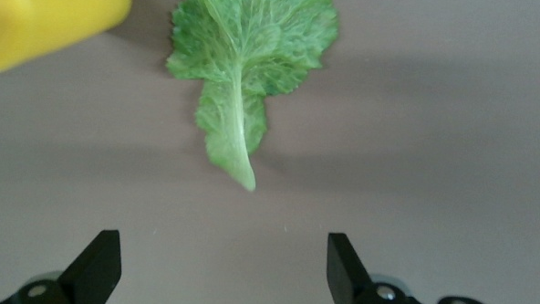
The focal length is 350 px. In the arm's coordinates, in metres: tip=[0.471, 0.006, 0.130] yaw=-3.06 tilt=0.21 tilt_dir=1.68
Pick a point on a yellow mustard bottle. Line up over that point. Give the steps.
Yellow mustard bottle: at (27, 5)
Where the gripper would land: (233, 147)
Error right in the image ≈ -0.071 m
Error up in the image ≈ 0.106 m
Image right, in the arm's axes = (cos(yaw), sin(yaw)) = (cos(-3.06), sin(-3.06)) = (-0.997, -0.082)
Image up, in the arm's axes = (-sin(yaw), cos(yaw)) = (0.082, -0.997)
Move = error right × image right + error up × image up = -0.071 × (-0.997, -0.082) + 0.106 × (0.082, -0.997) = (0.079, -0.100) m
Goal = tip + move = (0.471, 0.006) + (0.079, -0.100) = (0.550, -0.094) m
Distance to move = √(0.079² + (-0.100)²) = 0.127 m
Lined up to begin with (within 0.02 m)? 0.127 ≥ 0.02, so no
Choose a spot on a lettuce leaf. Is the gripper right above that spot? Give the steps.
Lettuce leaf: at (254, 24)
Where the gripper would land: (233, 147)
Error right in the image ≈ 0.017 m
Error up in the image ≈ 0.089 m
Image right, in the arm's axes = (cos(yaw), sin(yaw)) = (cos(-3.06), sin(-3.06)) = (-0.997, -0.082)
Image up, in the arm's axes = (-sin(yaw), cos(yaw)) = (0.082, -0.997)
Move = error right × image right + error up × image up = 0.017 × (-0.997, -0.082) + 0.089 × (0.082, -0.997) = (-0.010, -0.090) m
Goal = tip + move = (0.471, 0.006) + (-0.010, -0.090) = (0.461, -0.084) m
Distance to move = √((-0.010)² + (-0.090)²) = 0.091 m
Lined up (within 0.02 m)? 0.091 ≥ 0.02, so no
